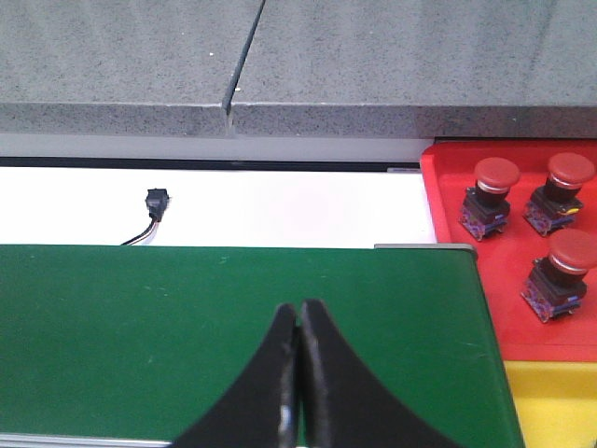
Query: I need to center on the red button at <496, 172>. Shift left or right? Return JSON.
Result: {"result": "right"}
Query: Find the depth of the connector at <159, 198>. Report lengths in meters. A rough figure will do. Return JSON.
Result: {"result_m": 0.49}
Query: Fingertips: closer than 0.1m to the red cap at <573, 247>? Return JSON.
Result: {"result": false}
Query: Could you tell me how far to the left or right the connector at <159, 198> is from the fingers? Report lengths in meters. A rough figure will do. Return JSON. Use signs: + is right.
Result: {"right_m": -0.15}
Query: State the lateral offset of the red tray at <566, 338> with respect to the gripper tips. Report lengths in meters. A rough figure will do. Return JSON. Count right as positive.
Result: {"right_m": 0.21}
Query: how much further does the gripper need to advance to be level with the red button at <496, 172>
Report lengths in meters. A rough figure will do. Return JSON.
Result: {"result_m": 0.29}
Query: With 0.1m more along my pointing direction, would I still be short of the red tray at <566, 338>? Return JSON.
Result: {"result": true}
